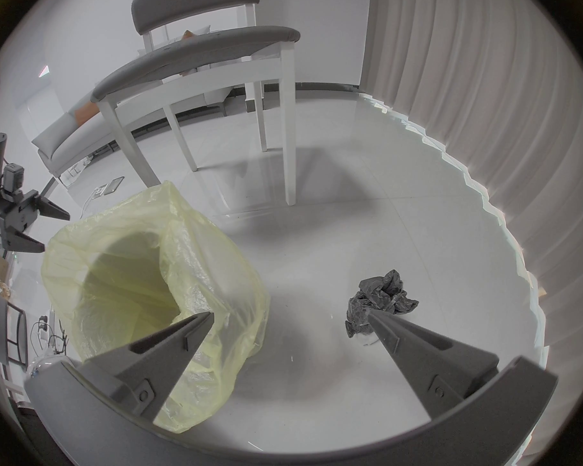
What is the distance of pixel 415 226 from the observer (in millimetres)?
473

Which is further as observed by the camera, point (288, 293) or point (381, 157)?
point (381, 157)

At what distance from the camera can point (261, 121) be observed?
602 mm

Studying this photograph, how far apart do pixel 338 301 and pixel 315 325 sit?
76mm

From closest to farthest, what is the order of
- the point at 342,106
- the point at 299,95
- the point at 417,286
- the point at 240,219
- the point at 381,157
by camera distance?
the point at 417,286
the point at 240,219
the point at 381,157
the point at 342,106
the point at 299,95

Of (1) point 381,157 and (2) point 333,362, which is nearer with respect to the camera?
(2) point 333,362

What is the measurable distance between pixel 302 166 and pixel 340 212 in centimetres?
26.9

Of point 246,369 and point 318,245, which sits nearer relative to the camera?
point 246,369

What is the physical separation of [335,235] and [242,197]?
0.333 meters

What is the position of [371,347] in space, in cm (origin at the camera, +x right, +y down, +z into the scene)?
(17.6, 25.1, 30.1)

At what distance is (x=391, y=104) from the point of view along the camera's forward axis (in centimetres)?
112.7

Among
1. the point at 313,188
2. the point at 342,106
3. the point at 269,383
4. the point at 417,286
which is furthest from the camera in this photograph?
the point at 342,106

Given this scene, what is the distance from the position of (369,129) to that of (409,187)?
556 millimetres

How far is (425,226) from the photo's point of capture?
47.3 cm

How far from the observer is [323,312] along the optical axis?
35.0 centimetres

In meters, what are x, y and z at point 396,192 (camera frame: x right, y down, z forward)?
(0.400, -0.153, 0.561)

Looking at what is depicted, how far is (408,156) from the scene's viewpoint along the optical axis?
28.40 inches

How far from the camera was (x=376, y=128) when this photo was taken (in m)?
0.901

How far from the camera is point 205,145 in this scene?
2.597 ft

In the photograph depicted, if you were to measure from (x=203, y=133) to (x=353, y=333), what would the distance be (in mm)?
1238

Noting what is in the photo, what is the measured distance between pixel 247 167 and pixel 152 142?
1.027m

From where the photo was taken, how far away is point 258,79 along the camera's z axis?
0.232m

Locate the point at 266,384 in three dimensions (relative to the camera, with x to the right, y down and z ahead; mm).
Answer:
(-49, 310, 266)
